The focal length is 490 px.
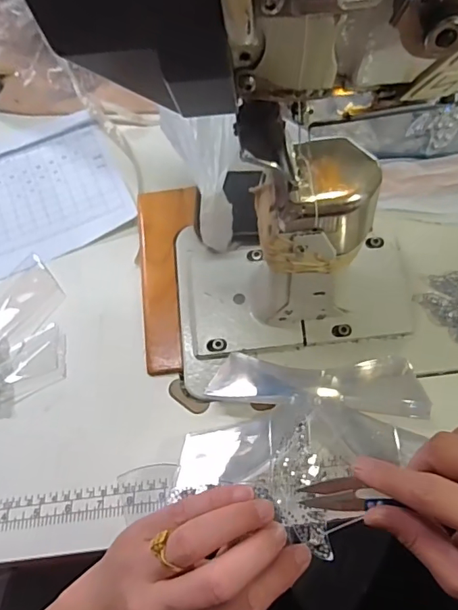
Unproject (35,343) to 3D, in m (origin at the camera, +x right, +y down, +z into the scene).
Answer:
(-0.177, 0.041, 0.486)

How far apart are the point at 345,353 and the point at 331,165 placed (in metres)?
0.190

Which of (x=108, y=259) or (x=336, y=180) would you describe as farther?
(x=108, y=259)

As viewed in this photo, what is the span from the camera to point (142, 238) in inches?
20.17

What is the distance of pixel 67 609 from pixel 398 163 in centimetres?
46.7

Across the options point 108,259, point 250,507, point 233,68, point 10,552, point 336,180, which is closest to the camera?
point 233,68

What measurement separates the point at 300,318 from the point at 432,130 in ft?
0.788

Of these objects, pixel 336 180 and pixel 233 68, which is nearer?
pixel 233 68

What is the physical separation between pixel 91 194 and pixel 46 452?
0.934ft

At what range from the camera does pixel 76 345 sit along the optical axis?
48.0 cm

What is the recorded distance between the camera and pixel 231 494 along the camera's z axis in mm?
243

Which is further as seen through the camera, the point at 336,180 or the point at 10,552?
the point at 10,552

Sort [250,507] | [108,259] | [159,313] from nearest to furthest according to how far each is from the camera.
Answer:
[250,507]
[159,313]
[108,259]

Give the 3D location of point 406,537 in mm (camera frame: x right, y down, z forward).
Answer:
(93, 122, 232)

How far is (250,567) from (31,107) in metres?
0.619

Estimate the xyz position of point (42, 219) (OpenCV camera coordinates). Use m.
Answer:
(-0.193, -0.084, 0.569)

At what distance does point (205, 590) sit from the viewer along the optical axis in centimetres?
20.5

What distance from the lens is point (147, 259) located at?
0.504 metres

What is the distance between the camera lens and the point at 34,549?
0.387 m

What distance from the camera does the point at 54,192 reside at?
23.08 inches

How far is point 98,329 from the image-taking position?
0.485 meters

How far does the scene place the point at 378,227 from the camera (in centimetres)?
47.0

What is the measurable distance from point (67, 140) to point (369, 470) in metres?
0.535
